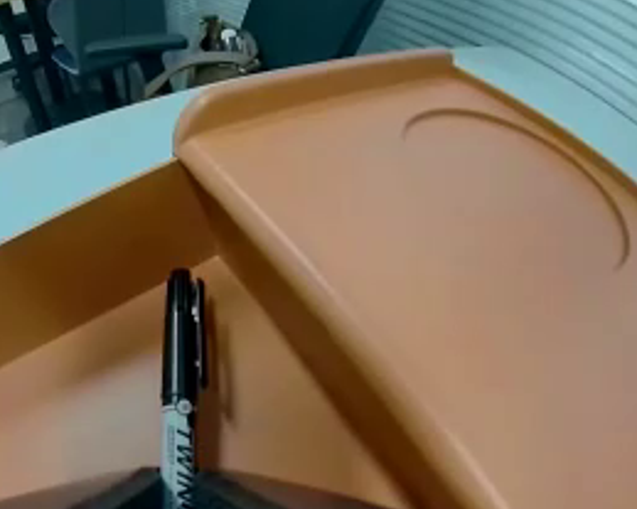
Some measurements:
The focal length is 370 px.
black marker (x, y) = x=180, y=411
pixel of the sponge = Can't see any sponge
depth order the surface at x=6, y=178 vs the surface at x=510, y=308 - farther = The surface at x=6, y=178
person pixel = Not in the image
